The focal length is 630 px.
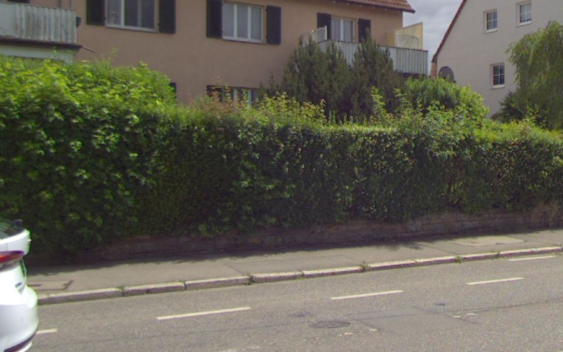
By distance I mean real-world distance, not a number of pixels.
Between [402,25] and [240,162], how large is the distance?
1470 centimetres

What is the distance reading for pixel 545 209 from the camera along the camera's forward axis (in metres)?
13.9

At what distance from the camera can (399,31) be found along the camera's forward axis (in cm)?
2200

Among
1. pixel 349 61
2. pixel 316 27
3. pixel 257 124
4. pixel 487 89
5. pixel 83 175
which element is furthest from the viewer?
pixel 487 89

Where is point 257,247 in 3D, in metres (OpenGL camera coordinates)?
(-0.37, -1.16, -10.78)

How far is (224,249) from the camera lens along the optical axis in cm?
1055

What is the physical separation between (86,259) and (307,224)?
12.2 feet

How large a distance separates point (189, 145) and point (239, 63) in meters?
12.2

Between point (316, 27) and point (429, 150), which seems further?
point (316, 27)

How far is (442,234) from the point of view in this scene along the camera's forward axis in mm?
12129

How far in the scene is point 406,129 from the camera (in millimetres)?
11865

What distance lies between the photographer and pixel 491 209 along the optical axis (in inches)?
523

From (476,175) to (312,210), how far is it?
3.92 metres

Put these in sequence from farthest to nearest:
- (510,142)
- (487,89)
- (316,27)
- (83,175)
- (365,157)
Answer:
1. (487,89)
2. (316,27)
3. (510,142)
4. (365,157)
5. (83,175)

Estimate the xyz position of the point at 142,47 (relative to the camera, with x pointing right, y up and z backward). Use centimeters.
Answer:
(-436, 394, -2069)

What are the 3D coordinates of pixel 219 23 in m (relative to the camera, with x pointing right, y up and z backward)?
(-2.07, 5.06, -21.89)

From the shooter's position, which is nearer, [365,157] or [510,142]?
[365,157]

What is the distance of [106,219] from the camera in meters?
9.79

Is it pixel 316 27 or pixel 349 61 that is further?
pixel 316 27

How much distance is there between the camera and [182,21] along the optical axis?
69.5 ft

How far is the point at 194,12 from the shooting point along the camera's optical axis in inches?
842

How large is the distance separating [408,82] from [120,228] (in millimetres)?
11231

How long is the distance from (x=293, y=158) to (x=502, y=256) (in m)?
3.91
